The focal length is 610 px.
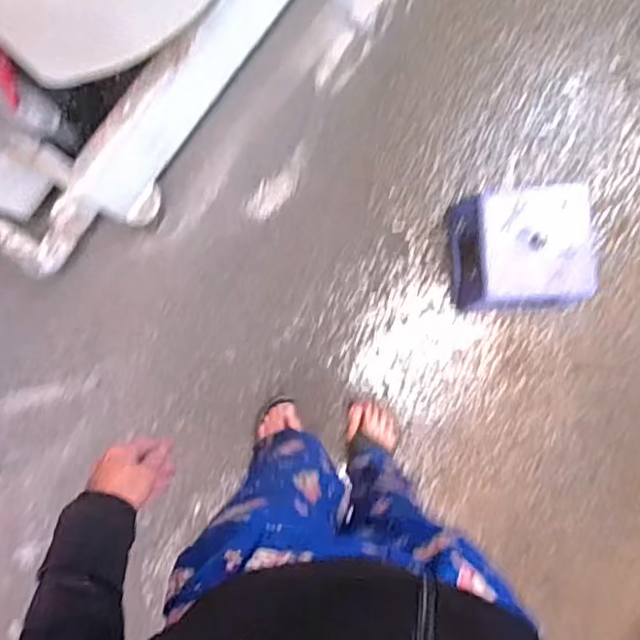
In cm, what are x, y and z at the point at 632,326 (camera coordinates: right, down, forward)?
(69.9, 1.4, 136.7)

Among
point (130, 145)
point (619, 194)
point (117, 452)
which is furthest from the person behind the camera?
point (619, 194)

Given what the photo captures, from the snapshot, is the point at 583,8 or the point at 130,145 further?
the point at 583,8

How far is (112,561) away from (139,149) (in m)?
0.926

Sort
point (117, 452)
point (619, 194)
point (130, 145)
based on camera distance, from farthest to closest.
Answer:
point (619, 194) > point (130, 145) > point (117, 452)

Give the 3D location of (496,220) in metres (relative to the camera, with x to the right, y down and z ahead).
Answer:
(0.340, -0.192, 1.180)

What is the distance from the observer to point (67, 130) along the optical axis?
1.050 metres

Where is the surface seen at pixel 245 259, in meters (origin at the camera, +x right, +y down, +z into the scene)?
(-0.170, -0.139, 1.405)

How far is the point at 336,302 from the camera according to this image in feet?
4.509

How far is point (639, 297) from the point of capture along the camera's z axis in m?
1.363

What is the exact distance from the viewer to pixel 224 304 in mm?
1396

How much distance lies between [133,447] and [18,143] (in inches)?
27.26

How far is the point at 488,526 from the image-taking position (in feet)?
4.503

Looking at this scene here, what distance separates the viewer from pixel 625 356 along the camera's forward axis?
136.7 cm

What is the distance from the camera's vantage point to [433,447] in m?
1.359

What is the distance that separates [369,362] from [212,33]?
738 mm

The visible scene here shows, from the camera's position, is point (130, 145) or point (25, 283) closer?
point (130, 145)

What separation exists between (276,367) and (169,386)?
0.813ft

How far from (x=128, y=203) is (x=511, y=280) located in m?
0.801

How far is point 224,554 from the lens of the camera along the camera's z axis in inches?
22.21

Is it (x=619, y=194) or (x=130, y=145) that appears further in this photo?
(x=619, y=194)

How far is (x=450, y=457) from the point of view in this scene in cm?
136.5

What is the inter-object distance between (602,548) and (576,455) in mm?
218
